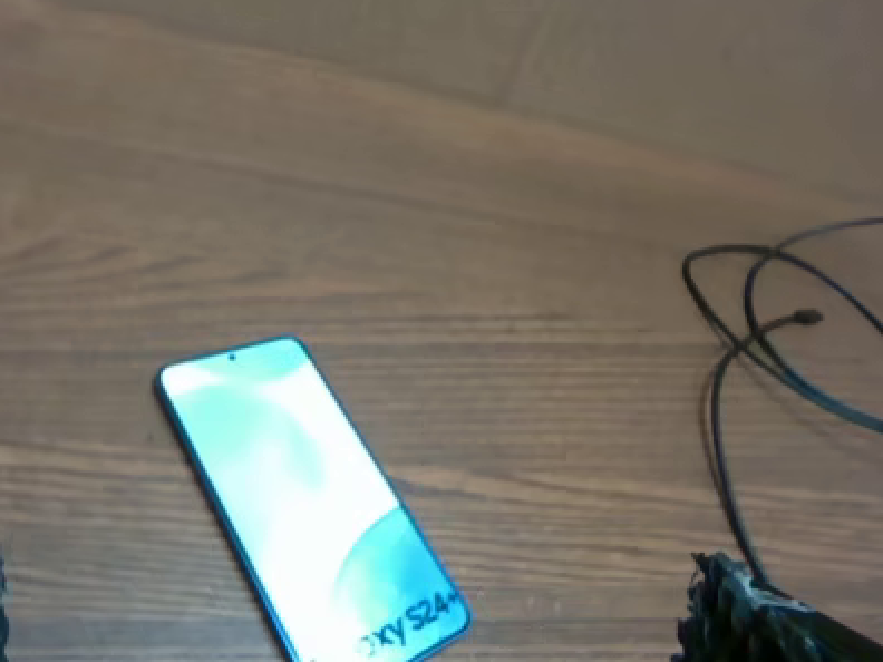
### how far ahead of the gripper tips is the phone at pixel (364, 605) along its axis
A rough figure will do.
Something like 0.13 m.

